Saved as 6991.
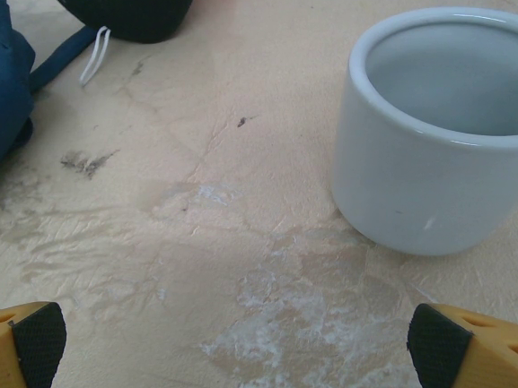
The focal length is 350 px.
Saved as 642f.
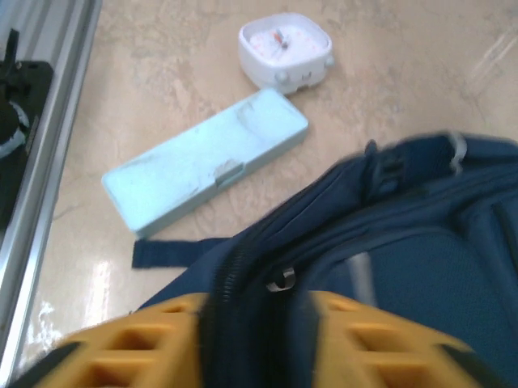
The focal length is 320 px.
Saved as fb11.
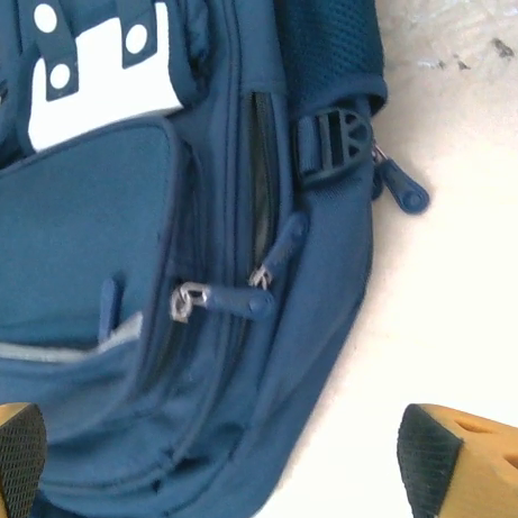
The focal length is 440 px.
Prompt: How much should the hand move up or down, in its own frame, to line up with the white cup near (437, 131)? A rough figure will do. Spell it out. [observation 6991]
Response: up: forty-three millimetres

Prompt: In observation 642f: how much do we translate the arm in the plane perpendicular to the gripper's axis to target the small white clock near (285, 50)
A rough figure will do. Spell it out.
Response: right: twenty-five millimetres, up: fifty-five millimetres

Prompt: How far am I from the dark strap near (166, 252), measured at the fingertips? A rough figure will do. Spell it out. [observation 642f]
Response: one hundred ninety-seven millimetres

